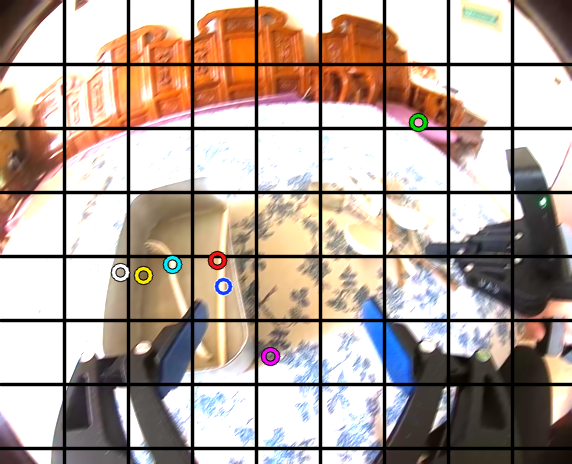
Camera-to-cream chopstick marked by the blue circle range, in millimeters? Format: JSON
{"estimate_mm": 207}
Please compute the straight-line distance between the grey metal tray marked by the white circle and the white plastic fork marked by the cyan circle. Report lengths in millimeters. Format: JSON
{"estimate_mm": 58}
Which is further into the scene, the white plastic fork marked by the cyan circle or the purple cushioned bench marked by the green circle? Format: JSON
{"estimate": "purple cushioned bench"}
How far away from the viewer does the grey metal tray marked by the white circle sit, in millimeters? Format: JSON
{"estimate_mm": 167}
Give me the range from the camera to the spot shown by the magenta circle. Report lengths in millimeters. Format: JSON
{"estimate_mm": 168}
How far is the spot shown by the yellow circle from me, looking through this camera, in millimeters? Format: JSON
{"estimate_mm": 211}
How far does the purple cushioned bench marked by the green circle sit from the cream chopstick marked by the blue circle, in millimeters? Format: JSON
{"estimate_mm": 1257}
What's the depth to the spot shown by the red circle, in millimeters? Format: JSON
{"estimate_mm": 228}
